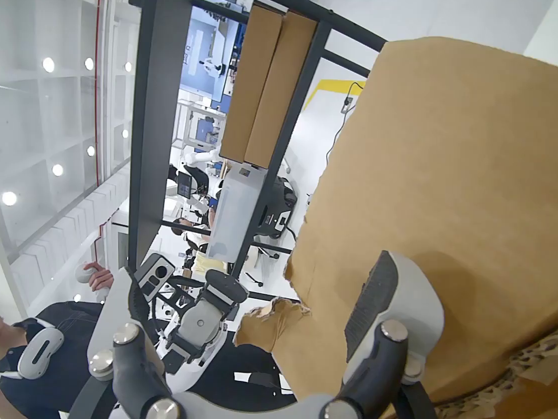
Q1. how wide the brown cardboard box at column 263, row 26 is? Reply in plain English.
A1. Approximately 5.5 cm.

Q2. Could you estimate how far the brown cardboard box at column 263, row 26 is from the camera? Reply in plain English.
A2. Its depth is about 42.6 cm.

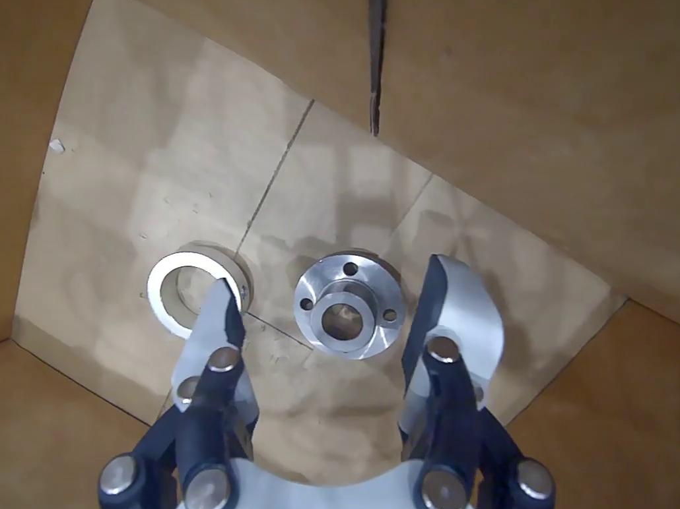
Q3. how wide the metal flanged bushing at column 350, row 301 is? Reply in plain English.
A3. Approximately 5.5 cm.

Q4. Could you estimate how far the metal flanged bushing at column 350, row 301 is from the camera? Reply in plain English.
A4. Its depth is about 15.0 cm.

